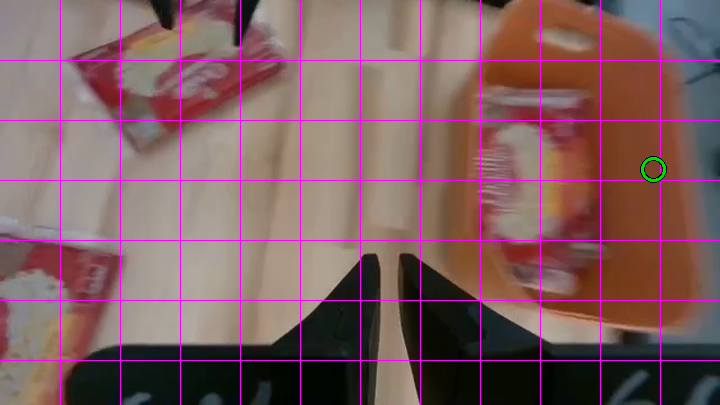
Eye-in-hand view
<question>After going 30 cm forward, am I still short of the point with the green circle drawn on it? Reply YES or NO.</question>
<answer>NO</answer>
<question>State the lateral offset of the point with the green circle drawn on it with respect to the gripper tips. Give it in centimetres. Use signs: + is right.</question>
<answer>26.6</answer>
